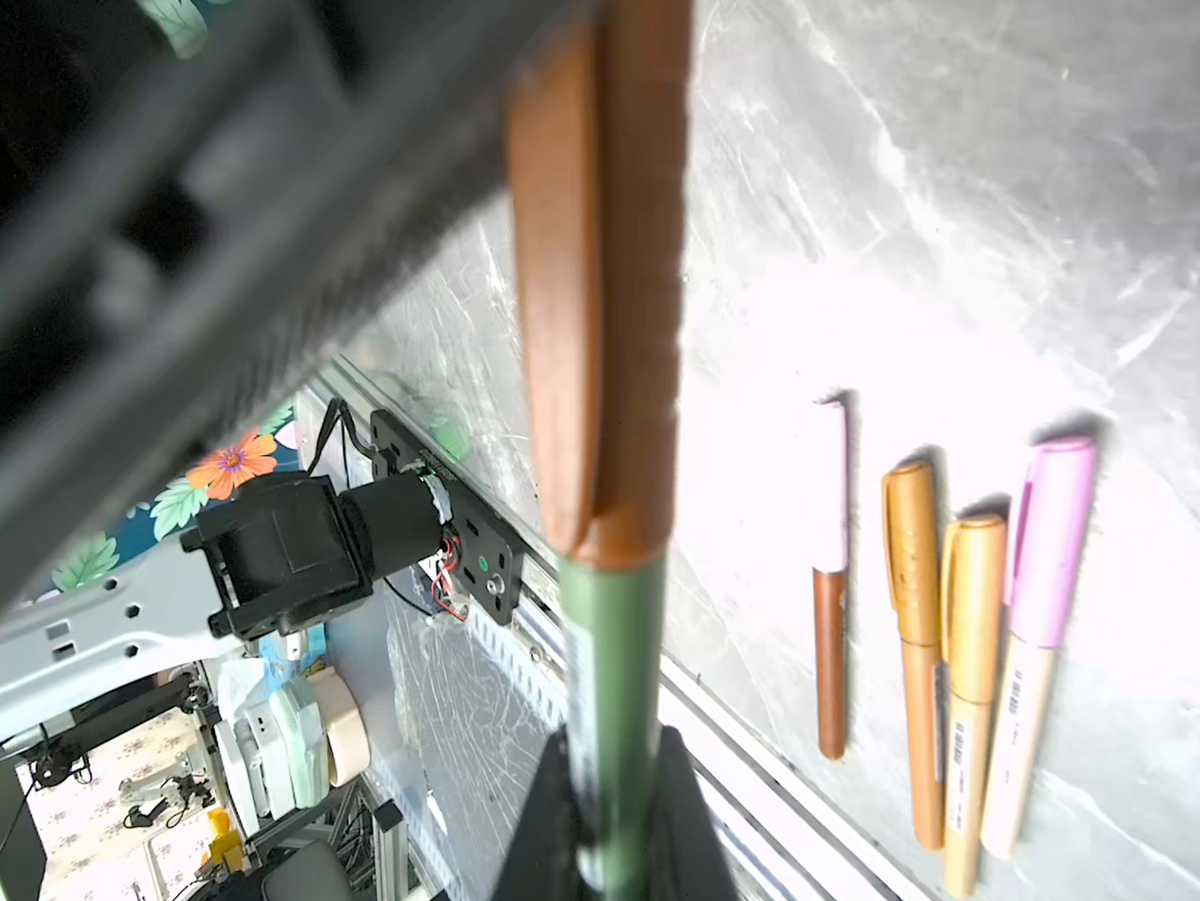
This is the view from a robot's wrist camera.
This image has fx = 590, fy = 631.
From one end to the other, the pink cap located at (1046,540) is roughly 5.8 cm.
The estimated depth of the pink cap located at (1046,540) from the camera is 16.4 cm.
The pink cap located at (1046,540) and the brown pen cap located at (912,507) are 3.6 cm apart.
